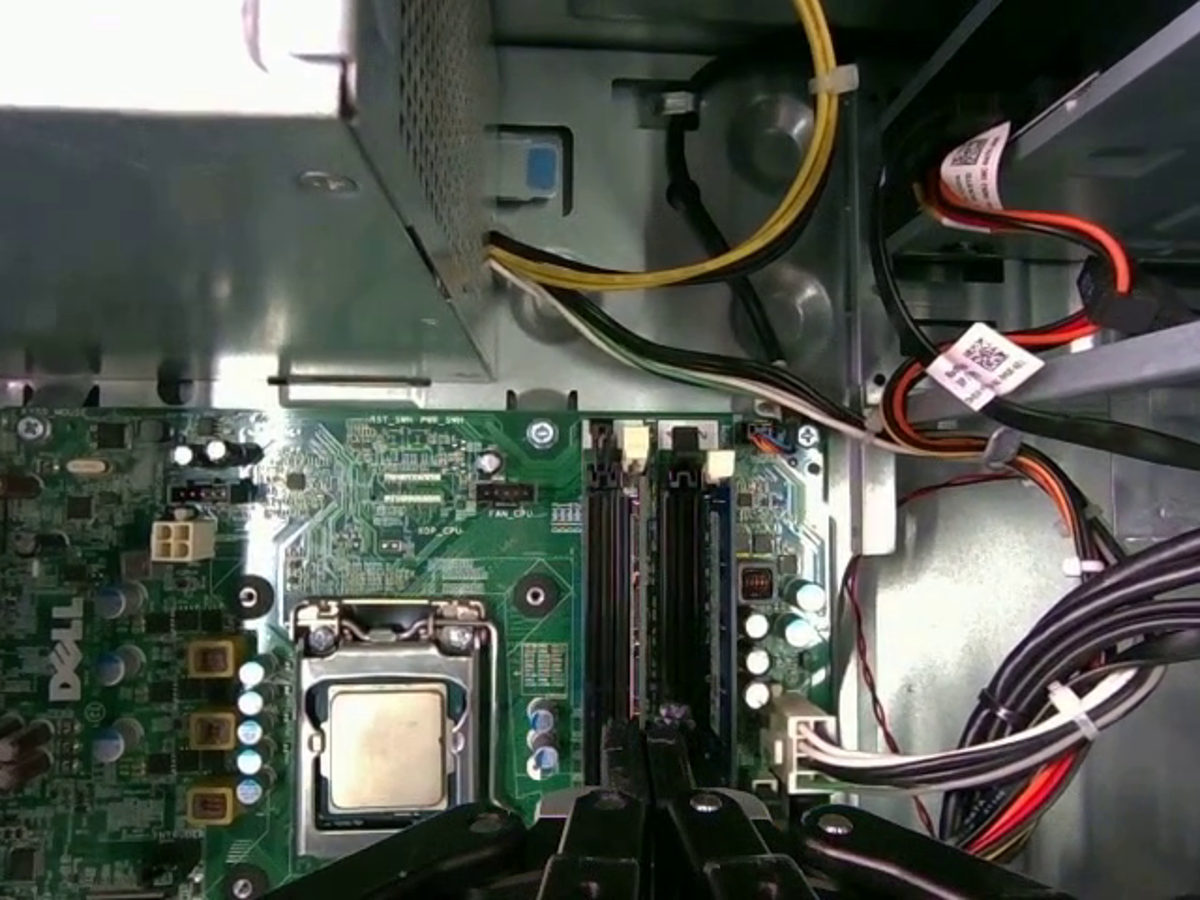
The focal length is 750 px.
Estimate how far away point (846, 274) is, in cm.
21.8
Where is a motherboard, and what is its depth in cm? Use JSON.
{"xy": [297, 632], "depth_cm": 19.2}
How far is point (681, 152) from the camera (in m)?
0.22
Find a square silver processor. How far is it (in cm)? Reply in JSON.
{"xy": [389, 730], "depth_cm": 19.0}
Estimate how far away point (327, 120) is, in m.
0.06
